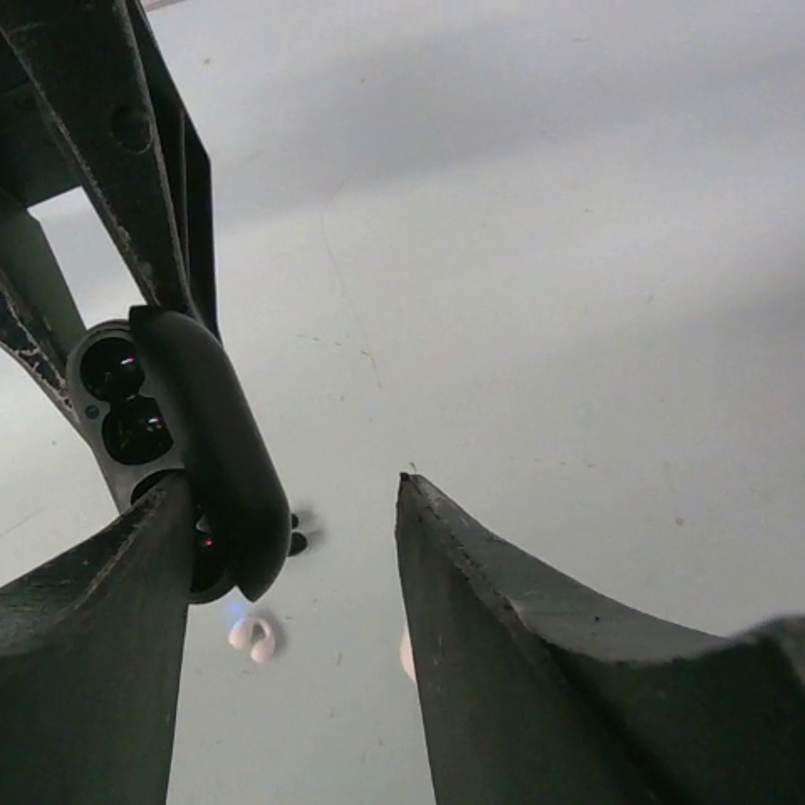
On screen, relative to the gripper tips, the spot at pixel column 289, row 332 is higher.
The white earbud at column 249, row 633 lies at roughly 43.0 centimeters from the camera.
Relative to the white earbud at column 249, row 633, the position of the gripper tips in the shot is higher.
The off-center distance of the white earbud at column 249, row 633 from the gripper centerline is 2.9 centimeters left.
